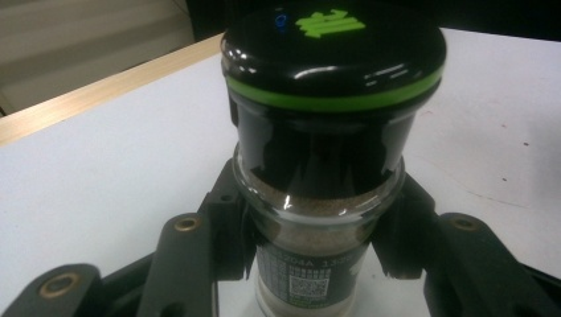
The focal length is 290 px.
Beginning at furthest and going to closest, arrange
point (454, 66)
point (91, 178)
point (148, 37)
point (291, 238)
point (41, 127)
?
point (148, 37)
point (454, 66)
point (41, 127)
point (91, 178)
point (291, 238)

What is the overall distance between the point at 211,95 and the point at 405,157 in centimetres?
16.9

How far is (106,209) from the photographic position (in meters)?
0.161

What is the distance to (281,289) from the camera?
0.082 metres

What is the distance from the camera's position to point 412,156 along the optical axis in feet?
0.617

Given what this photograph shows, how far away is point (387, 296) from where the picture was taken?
121mm

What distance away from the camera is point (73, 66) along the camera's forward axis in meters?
1.172

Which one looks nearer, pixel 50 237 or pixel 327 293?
pixel 327 293

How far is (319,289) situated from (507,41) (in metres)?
0.407

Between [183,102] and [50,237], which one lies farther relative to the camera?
[183,102]

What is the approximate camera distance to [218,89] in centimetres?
26.6

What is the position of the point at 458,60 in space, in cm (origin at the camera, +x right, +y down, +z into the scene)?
(18.9, -10.5, 30.3)

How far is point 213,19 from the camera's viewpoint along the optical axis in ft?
5.053

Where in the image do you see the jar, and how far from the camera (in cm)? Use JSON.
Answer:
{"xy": [318, 198], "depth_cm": 5.4}

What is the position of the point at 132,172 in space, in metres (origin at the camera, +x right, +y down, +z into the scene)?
(-0.095, 0.009, 0.184)

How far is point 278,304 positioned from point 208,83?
0.228 m

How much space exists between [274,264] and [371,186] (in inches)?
1.36

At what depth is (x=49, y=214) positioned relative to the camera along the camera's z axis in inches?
6.27
